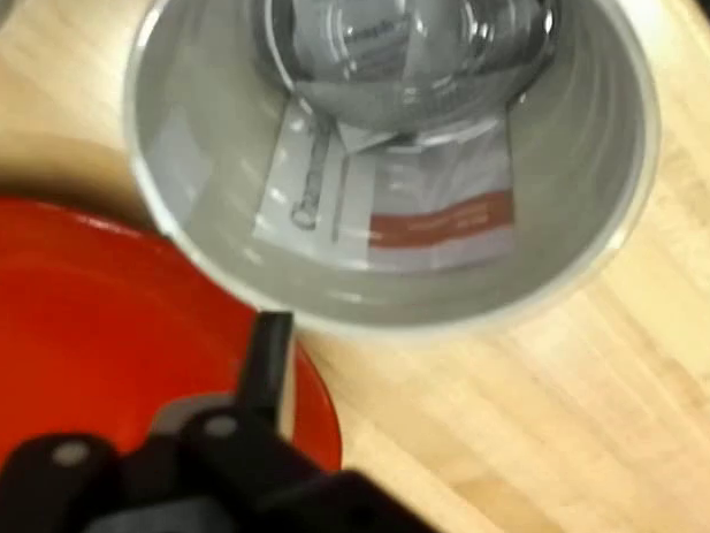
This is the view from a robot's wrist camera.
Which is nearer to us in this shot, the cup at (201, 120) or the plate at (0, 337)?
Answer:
The cup is the nearer one.
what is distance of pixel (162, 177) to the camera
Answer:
Somewhere near 179 millimetres.
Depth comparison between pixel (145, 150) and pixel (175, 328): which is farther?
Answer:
My answer is pixel (175, 328).
